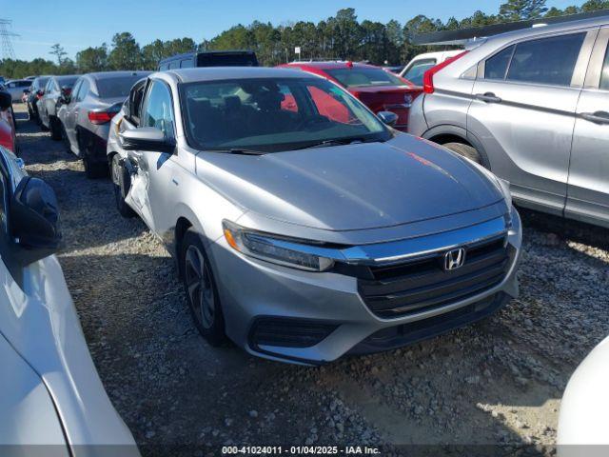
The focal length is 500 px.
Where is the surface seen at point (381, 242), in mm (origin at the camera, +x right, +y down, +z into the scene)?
(356, 64, 2314)

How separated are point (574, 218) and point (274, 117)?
2.50 m

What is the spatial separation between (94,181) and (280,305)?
6124mm

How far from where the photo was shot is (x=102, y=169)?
754 cm

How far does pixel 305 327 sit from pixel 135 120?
10.9ft

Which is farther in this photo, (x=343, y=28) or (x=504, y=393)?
(x=343, y=28)

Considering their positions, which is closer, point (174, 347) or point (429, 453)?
point (429, 453)

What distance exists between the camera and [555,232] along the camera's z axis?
4.64 metres

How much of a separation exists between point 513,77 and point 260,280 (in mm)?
3349

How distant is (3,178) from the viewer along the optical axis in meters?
2.19

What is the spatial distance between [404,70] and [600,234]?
7.16 metres

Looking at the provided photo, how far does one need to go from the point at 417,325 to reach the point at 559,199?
7.49ft

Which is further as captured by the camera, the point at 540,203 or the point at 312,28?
the point at 312,28

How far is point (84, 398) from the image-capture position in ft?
4.33

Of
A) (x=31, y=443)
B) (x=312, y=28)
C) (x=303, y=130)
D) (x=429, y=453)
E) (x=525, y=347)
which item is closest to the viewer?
(x=31, y=443)

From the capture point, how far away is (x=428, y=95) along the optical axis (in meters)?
5.09

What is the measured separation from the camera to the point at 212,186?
281 cm

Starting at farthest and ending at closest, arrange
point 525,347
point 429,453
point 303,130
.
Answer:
point 303,130 > point 525,347 > point 429,453

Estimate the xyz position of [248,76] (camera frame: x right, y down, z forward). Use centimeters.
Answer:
(-44, -121, 396)

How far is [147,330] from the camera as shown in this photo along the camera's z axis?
331 centimetres

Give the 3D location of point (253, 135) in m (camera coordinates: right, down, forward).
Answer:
(-0.35, -0.64, 3.43)

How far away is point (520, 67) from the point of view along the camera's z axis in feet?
14.6

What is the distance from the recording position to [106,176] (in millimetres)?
7715
